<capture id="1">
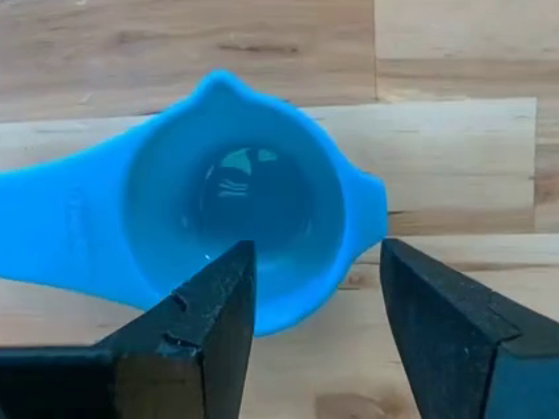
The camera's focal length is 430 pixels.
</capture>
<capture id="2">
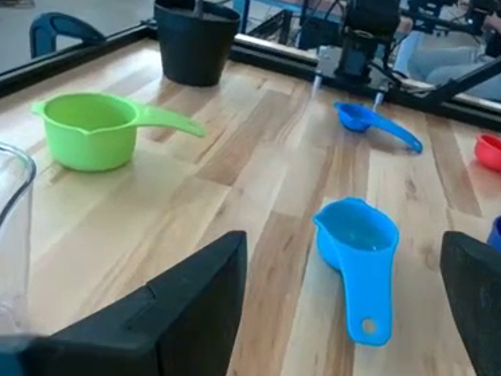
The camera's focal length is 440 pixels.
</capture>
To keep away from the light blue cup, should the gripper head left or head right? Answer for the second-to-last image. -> right
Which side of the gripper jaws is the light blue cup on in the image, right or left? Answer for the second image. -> right
